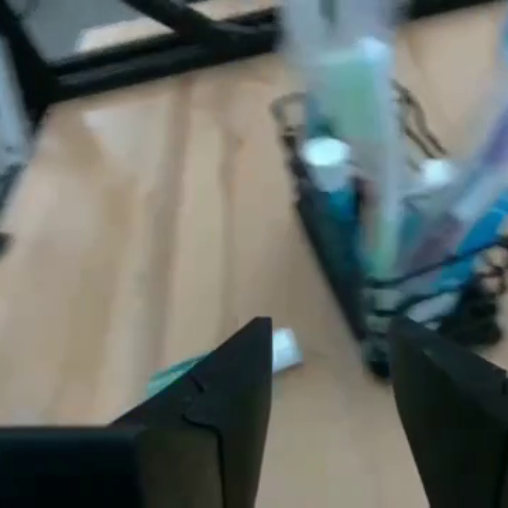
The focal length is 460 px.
**Question:** Does the TCP fall short of the basket at (411, 254) after 20 centimetres along its heading?
a: Yes
b: No
**Answer:** b: No

**Question:** How far left/right must the TCP travel to sit in line with the basket at (411, 254)?
a: 4 centimetres left
b: 4 centimetres right
**Answer:** b: 4 centimetres right

